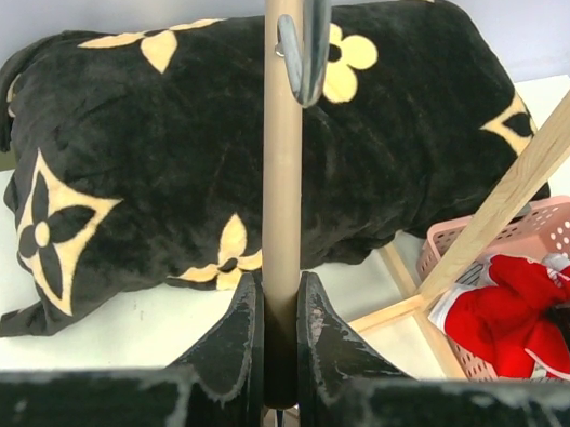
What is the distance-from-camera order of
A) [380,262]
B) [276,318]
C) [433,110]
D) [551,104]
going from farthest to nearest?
[551,104], [380,262], [433,110], [276,318]

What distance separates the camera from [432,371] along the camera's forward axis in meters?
0.54

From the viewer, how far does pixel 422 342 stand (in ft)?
1.83

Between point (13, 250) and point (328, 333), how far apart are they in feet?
1.99

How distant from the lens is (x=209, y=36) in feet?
1.66

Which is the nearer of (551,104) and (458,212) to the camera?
(458,212)

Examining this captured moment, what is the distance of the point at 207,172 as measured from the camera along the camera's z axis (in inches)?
17.90

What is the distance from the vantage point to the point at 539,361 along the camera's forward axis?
0.44 meters

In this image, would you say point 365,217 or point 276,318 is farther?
point 365,217

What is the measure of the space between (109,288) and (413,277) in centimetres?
36.3

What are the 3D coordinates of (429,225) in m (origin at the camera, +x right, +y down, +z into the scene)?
(0.182, 0.015, 0.585)

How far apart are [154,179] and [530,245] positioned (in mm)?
502

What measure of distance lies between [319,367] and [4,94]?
0.61m

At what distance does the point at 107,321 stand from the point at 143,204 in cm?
18.6

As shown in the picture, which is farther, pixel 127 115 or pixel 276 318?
pixel 127 115

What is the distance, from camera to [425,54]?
52.2 centimetres

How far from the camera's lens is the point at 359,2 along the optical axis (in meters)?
0.63

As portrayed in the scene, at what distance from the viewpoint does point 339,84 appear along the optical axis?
1.592ft

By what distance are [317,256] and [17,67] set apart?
1.374 feet

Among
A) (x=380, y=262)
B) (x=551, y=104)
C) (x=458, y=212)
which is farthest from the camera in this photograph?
(x=551, y=104)

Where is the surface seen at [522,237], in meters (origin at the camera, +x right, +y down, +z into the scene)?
(0.325, 0.033, 0.630)

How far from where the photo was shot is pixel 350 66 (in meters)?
0.49

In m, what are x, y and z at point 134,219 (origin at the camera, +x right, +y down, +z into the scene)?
(-0.145, 0.006, 0.452)
